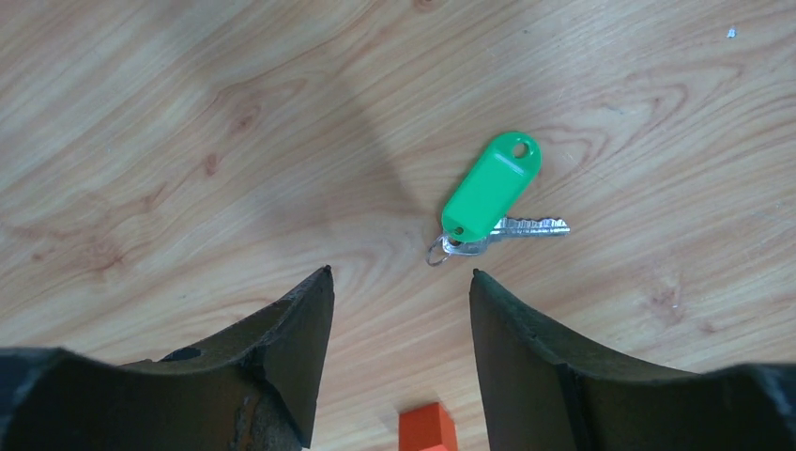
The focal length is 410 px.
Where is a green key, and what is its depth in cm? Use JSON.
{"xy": [504, 171], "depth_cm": 15.3}
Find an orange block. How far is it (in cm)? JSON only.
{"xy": [426, 427], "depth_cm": 21.5}
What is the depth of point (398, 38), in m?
0.134
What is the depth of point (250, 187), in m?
0.160
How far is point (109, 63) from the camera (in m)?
0.137
